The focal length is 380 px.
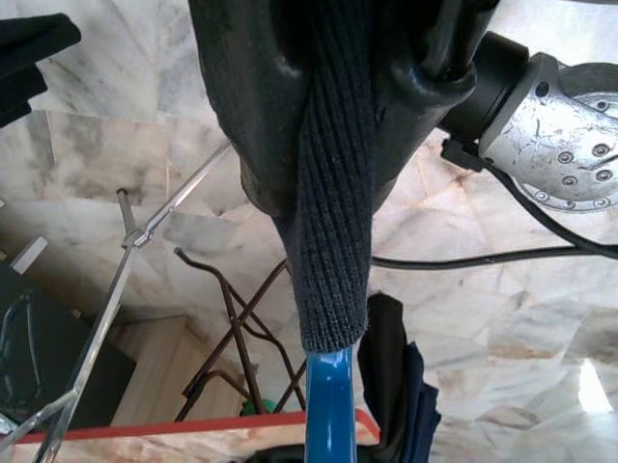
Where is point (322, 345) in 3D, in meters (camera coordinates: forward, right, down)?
(0.079, 0.003, 0.022)

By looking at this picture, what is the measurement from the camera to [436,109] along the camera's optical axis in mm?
63

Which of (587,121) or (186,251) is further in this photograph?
(186,251)

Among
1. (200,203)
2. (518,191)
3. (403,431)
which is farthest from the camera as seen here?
(200,203)

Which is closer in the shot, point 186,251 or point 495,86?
point 495,86

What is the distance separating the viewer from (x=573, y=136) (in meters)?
0.179

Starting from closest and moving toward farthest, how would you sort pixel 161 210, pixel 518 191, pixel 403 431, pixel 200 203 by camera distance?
1. pixel 518 191
2. pixel 403 431
3. pixel 161 210
4. pixel 200 203

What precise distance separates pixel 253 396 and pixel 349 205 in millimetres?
932

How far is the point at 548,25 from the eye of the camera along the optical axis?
2.601 feet

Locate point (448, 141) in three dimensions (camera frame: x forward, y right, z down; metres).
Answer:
(0.233, 0.085, -0.059)

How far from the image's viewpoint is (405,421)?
0.736 m

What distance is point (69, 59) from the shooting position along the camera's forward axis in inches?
36.03

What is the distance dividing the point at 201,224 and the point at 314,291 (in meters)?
1.210

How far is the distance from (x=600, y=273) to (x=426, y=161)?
0.713 m

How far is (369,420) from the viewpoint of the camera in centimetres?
61.3

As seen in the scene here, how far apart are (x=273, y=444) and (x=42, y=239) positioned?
1.153m

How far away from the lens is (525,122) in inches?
7.35

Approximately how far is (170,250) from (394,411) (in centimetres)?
91.6

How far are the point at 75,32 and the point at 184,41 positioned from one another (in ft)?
0.736

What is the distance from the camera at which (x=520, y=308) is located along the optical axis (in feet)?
4.455

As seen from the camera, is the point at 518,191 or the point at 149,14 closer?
the point at 518,191

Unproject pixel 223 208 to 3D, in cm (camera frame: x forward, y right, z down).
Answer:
(117.6, -25.7, -9.1)

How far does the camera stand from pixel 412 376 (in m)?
0.786
